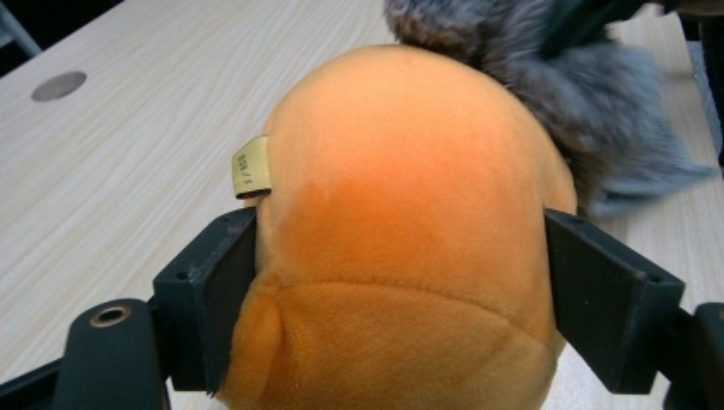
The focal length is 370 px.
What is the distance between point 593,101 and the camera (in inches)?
5.15

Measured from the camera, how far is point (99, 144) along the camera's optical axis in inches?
11.20

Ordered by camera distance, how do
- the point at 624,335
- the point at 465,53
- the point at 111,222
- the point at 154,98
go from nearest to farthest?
the point at 624,335, the point at 465,53, the point at 111,222, the point at 154,98

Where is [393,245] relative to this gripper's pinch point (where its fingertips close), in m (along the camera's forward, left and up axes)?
(-0.040, 0.003, 0.000)

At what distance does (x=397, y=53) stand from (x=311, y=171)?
0.132ft

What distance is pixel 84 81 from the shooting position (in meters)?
0.351

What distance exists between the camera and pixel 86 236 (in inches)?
8.91

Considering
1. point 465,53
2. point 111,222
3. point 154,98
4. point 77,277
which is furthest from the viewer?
point 154,98

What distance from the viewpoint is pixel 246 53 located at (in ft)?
1.131

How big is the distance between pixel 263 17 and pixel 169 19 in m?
0.119

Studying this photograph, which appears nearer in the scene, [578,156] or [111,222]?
[578,156]

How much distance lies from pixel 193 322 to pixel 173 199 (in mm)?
197

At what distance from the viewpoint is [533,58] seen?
0.433 feet

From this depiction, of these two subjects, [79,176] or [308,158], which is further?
[79,176]

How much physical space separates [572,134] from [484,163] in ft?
0.230

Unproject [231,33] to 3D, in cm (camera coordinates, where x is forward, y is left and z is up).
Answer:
(37.5, 13.3, 17.5)

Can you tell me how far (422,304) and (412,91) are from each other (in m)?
0.058

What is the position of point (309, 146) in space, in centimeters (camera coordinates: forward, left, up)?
(8.3, 1.2, 1.3)

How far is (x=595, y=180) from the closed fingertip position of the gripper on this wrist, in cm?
8.7

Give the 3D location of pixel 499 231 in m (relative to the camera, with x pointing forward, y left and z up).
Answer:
(0.079, -0.029, -0.006)

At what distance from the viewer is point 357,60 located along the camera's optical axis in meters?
0.094

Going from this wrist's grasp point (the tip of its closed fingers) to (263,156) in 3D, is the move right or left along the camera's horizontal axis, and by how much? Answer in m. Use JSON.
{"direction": "left", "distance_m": 0.033}

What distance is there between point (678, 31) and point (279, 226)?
1.190 ft

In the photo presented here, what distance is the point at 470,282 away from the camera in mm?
74

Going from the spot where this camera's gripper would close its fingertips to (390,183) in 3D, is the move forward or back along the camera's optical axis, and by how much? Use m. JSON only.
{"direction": "back", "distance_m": 0.038}

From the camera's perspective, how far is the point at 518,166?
0.087 m
